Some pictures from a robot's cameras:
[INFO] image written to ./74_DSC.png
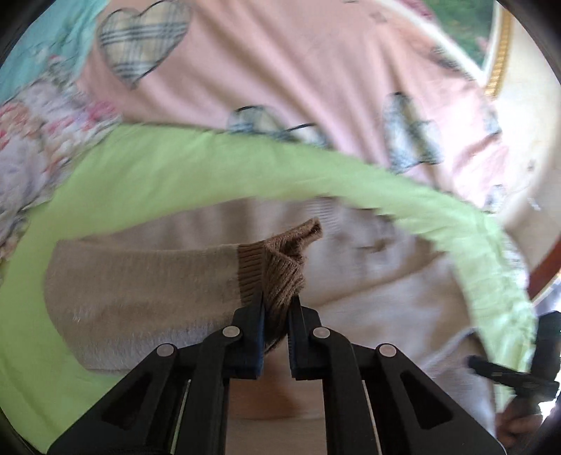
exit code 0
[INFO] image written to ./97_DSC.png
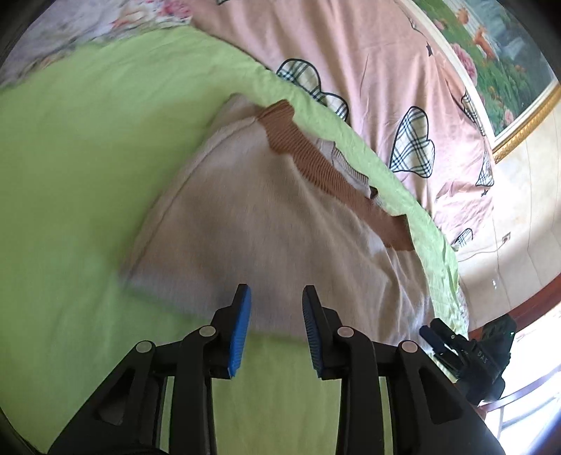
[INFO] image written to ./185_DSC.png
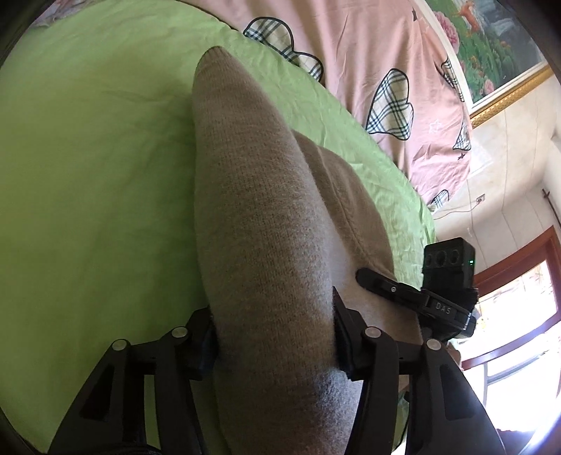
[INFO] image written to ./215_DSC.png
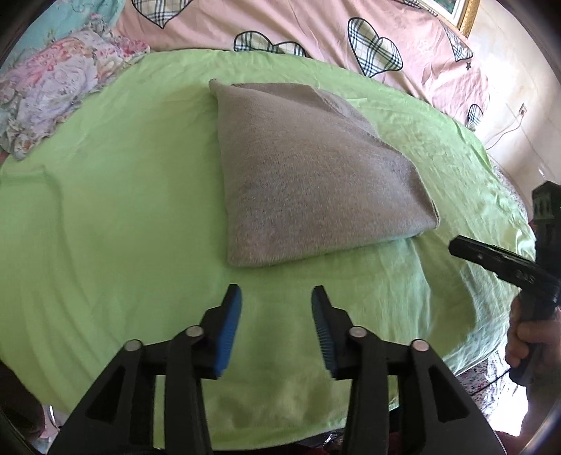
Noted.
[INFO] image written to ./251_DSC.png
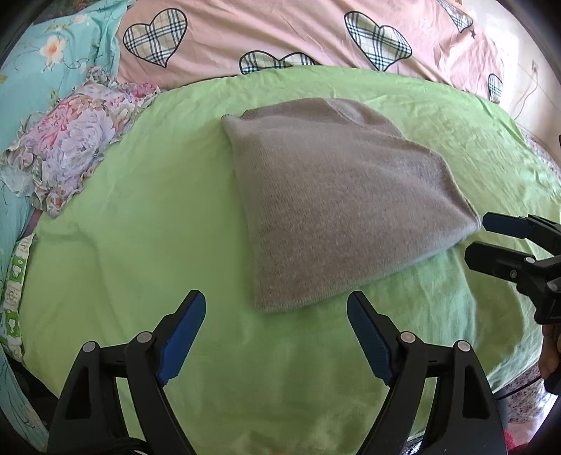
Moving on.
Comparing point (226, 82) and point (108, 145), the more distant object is point (226, 82).
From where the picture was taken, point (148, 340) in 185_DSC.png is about 9 centimetres away.
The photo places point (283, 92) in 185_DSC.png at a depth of 29 centimetres.
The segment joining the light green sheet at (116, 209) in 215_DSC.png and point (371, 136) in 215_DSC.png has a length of 30 centimetres.
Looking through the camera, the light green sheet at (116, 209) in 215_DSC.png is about 16 centimetres away.
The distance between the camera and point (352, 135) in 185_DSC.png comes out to 43 centimetres.
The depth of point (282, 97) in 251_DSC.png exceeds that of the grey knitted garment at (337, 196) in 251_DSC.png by 21 centimetres.
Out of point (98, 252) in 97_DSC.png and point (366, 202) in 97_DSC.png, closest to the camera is point (98, 252) in 97_DSC.png.
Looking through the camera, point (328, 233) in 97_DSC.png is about 20 centimetres away.
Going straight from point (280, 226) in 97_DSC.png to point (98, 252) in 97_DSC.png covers 14 centimetres.
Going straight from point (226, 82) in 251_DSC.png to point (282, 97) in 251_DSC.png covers 18 centimetres.
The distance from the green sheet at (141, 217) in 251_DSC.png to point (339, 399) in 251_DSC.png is 28 centimetres.
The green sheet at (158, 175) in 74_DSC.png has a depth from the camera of 26 centimetres.
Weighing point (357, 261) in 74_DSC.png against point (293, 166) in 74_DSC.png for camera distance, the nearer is point (357, 261) in 74_DSC.png.
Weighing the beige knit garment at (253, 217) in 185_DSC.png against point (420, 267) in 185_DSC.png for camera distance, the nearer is the beige knit garment at (253, 217) in 185_DSC.png.
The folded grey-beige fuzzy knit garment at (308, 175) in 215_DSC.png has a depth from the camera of 16 centimetres.
